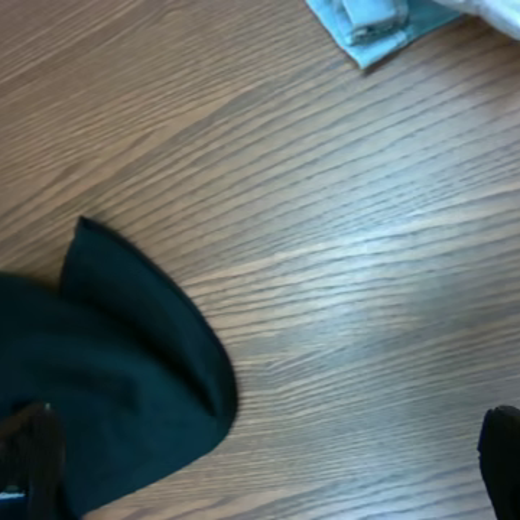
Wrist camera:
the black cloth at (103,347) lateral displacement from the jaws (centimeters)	left 13
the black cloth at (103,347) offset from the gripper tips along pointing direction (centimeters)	23
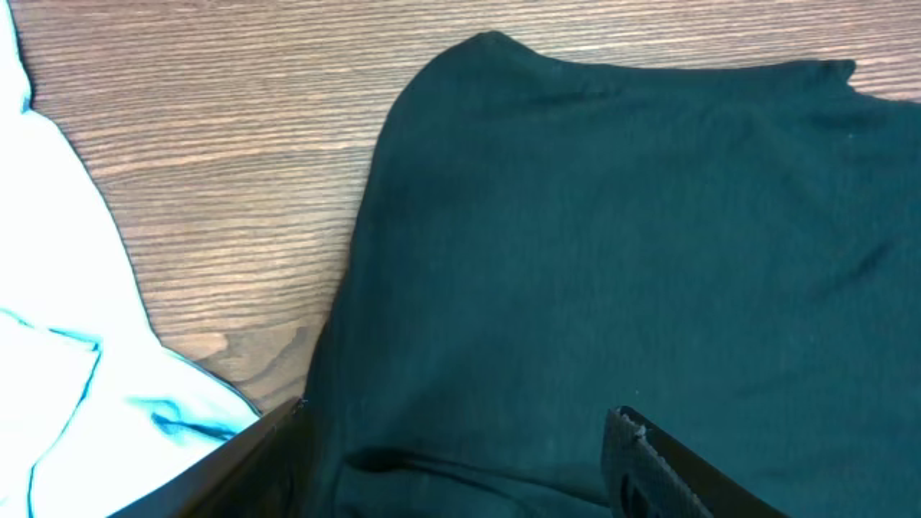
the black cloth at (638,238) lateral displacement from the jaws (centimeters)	right 9
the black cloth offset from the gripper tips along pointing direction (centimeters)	15
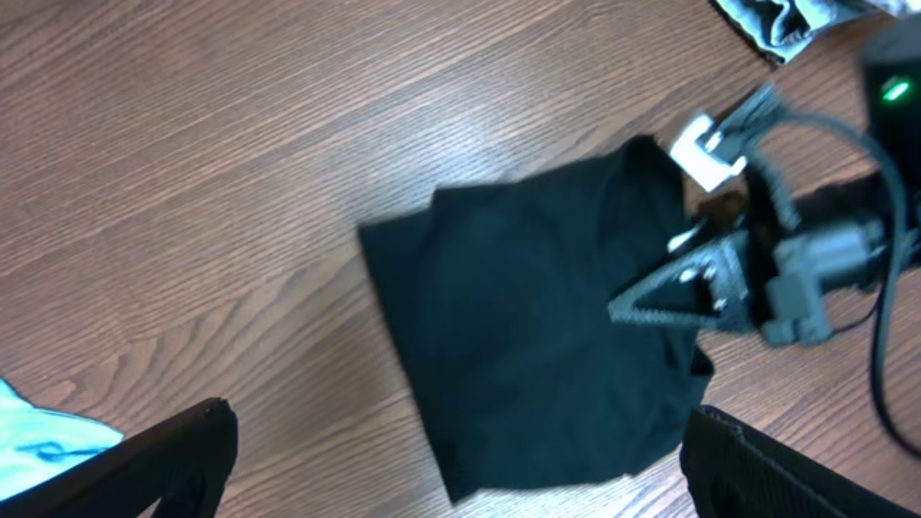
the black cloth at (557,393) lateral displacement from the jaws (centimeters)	right 8
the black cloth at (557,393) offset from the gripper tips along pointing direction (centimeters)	22
